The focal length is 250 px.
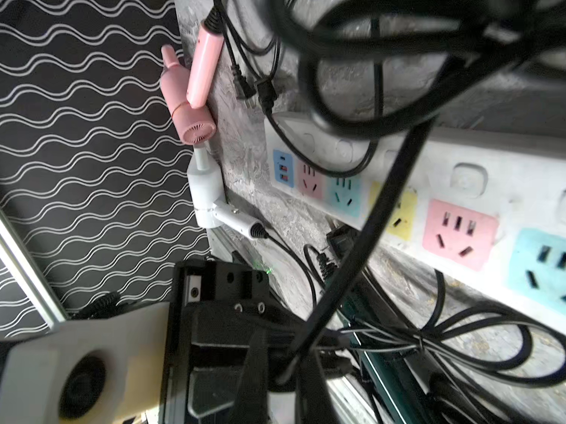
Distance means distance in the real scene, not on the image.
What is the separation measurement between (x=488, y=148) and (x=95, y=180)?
64.9cm

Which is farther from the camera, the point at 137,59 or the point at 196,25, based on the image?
the point at 137,59

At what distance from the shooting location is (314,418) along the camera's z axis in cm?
6.2

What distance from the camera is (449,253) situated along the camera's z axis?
0.496ft

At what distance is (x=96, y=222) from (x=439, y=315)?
66.2 centimetres

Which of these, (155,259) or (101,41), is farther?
(155,259)

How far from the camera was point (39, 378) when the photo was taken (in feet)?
0.290

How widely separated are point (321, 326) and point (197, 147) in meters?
0.424

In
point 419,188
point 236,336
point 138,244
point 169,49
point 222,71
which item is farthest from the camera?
point 138,244

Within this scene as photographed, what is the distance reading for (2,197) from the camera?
0.468m

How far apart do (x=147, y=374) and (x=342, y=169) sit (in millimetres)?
174

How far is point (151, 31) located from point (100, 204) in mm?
354

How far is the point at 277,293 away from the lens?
1.529 ft

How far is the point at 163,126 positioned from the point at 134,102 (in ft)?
0.223

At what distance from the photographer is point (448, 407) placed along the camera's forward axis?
20.9 cm

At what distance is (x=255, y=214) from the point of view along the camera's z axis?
431mm

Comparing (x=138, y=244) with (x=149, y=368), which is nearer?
(x=149, y=368)

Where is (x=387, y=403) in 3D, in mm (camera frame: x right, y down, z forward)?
(91, 154, 225)

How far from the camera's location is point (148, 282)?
706 mm

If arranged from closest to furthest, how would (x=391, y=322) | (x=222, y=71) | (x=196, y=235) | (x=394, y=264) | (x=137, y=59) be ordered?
(x=394, y=264) < (x=391, y=322) < (x=222, y=71) < (x=137, y=59) < (x=196, y=235)

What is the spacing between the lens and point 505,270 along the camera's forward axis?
0.130m

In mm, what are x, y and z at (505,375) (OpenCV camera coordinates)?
(139, 95, 161)

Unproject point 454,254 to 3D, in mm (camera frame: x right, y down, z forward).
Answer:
(101, 23, 149)
